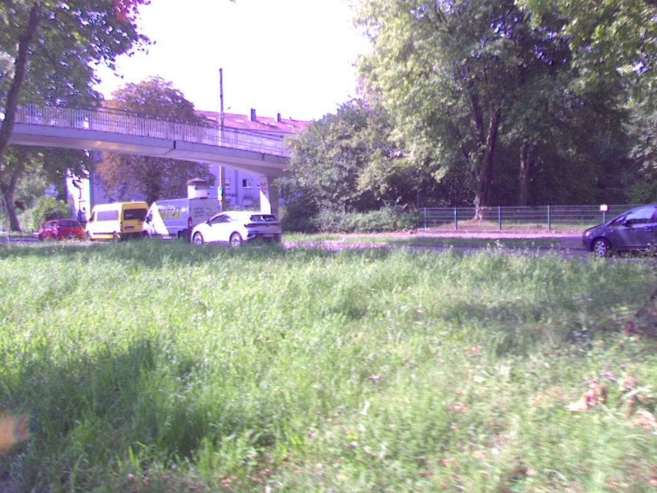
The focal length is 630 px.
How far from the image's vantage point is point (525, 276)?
765cm

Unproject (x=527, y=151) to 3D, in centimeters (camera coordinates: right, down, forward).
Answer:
(964, -447, 2955)

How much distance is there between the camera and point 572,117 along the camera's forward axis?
28957 millimetres

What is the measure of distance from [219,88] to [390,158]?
14.1 metres

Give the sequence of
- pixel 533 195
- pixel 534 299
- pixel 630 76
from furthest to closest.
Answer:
pixel 533 195, pixel 630 76, pixel 534 299

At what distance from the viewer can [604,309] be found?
5.56 m

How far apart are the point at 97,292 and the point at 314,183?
95.7ft

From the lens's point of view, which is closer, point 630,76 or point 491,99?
point 630,76

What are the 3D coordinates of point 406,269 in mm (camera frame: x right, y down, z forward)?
(1028, 296, 8271)

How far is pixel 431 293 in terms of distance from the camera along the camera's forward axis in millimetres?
7217

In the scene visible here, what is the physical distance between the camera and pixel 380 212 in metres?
34.6

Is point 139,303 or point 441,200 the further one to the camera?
point 441,200

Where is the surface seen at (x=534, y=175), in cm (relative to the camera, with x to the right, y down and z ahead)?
(1099, -365, 3249)

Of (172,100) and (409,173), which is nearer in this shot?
(409,173)

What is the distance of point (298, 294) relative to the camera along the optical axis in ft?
23.9

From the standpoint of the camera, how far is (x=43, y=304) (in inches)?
315

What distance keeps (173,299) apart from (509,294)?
3.92 meters

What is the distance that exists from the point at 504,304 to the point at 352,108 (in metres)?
33.6

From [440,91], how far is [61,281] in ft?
75.9

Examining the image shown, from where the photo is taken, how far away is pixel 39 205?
7431 cm

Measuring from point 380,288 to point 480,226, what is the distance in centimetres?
2358

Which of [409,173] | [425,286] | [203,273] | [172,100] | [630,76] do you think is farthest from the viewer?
[172,100]

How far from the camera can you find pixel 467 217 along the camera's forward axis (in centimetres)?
3633
